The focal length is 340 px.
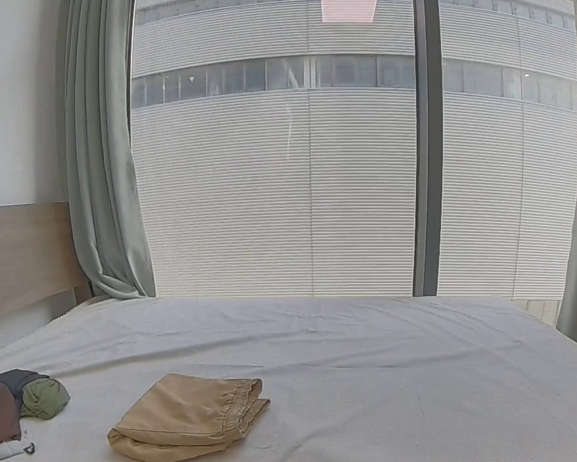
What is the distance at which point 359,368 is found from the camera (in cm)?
74.7

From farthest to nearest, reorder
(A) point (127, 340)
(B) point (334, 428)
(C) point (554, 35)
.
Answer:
(C) point (554, 35) > (A) point (127, 340) > (B) point (334, 428)

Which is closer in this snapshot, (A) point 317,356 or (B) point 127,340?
(A) point 317,356

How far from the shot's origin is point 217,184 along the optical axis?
163.3 cm

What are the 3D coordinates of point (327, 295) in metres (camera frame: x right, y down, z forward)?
(0.186, 0.303, 1.604)

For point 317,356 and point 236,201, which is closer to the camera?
point 317,356

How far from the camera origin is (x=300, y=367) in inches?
30.34

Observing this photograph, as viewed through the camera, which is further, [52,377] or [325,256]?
[325,256]

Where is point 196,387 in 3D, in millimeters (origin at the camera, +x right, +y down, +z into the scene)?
(-200, 317, 651)

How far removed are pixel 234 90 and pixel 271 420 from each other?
1473mm

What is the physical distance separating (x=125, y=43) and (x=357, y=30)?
3.565 feet

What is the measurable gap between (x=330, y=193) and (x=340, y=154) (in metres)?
0.182

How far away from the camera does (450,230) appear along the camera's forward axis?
143.1cm

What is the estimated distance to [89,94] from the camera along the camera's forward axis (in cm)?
144.9

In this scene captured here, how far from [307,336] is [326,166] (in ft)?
2.854

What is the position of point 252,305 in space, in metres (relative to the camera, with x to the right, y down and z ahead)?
(-0.148, 0.297, 1.359)

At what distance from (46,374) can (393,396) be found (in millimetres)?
880

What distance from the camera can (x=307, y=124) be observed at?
1.593 m

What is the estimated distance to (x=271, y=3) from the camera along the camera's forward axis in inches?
61.91

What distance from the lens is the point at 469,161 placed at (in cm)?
141.6

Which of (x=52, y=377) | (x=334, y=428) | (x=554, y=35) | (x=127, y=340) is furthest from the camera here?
(x=554, y=35)

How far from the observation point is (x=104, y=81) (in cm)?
145.2

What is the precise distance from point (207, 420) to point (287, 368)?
29.1 cm
